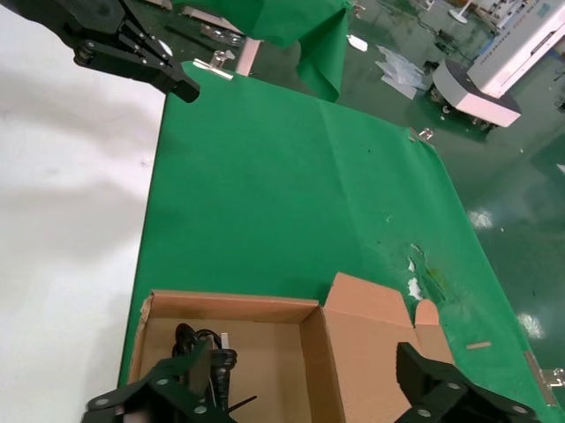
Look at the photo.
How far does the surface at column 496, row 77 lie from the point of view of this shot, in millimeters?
2348 mm.
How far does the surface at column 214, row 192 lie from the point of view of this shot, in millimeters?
460 mm.
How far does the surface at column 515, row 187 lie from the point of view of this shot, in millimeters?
2507 mm.
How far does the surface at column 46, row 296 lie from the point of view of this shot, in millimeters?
308 mm.
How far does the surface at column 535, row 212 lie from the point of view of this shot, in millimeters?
2391 mm.
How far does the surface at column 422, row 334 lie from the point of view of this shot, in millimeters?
458 mm.
